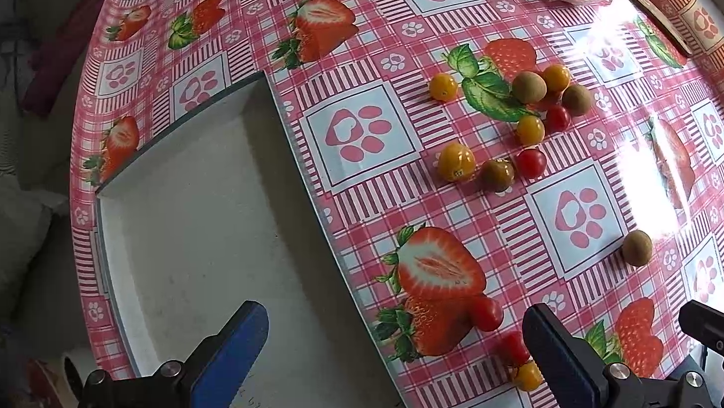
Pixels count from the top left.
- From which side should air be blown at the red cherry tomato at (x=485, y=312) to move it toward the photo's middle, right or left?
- Right
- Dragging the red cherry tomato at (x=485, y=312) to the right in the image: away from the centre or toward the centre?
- Away from the centre
